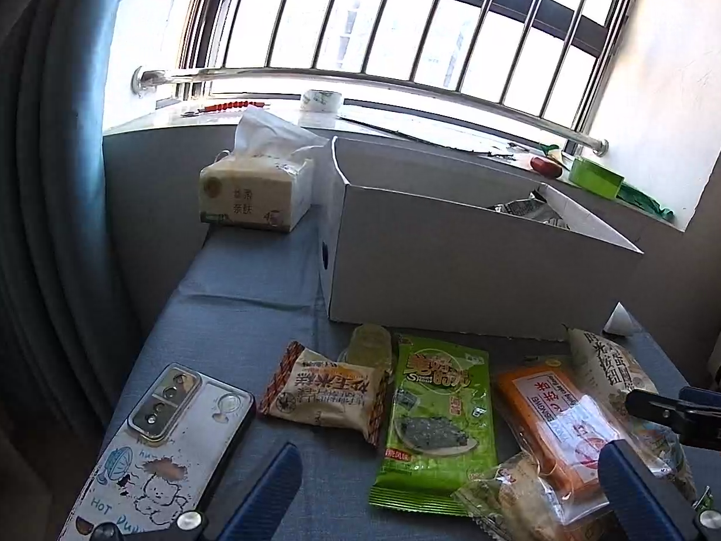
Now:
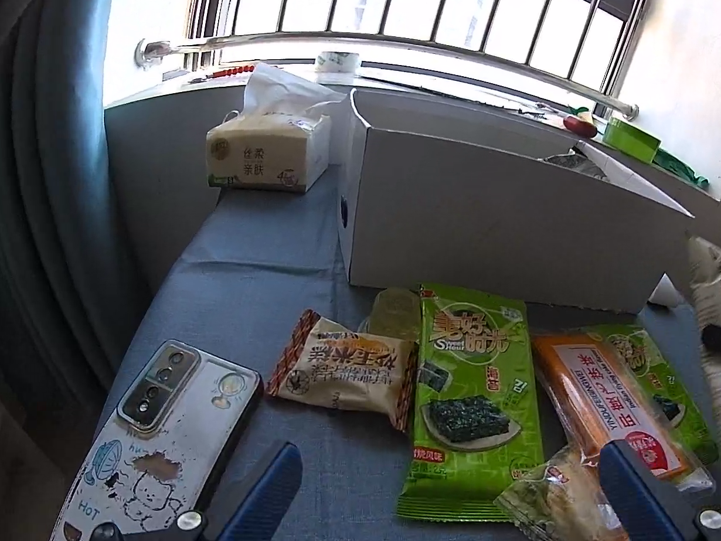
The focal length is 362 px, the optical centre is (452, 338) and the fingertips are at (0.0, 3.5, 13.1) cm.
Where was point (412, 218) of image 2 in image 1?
[384, 264]
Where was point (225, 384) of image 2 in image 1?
[224, 402]
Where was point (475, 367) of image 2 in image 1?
[440, 396]
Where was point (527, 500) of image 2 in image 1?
[480, 496]
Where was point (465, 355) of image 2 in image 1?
[432, 387]
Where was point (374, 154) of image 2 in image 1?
[351, 208]
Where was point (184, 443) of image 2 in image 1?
[189, 451]
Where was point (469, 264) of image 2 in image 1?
[436, 305]
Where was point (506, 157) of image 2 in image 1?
[469, 210]
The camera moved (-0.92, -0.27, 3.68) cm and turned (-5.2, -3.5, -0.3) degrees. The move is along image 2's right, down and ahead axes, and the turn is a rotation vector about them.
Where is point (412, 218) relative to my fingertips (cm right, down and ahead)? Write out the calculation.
In image 1: (384, 264)
Lens distortion: too large to triangulate
Depth by eye ~ 23.0 cm
Right of the camera ~ -2.7 cm
Down from the camera ~ -8.0 cm
Offset = (right, down, depth) - fingertips = (-2.7, -8.0, 23.0) - (0.0, 3.5, 13.1) = (-2.7, -11.5, 9.9) cm
Would closing now pinch that exact spot? no
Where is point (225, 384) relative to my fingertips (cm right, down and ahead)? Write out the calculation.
In image 1: (224, 402)
Lens distortion: too large to triangulate
Depth by eye ~ 16.5 cm
Right of the camera ~ -12.1 cm
Down from the camera ~ 2.4 cm
Offset = (right, down, depth) - fingertips = (-12.1, 2.4, 16.5) - (0.0, 3.5, 13.1) = (-12.1, -1.1, 3.4) cm
Would closing now pinch that exact spot? no
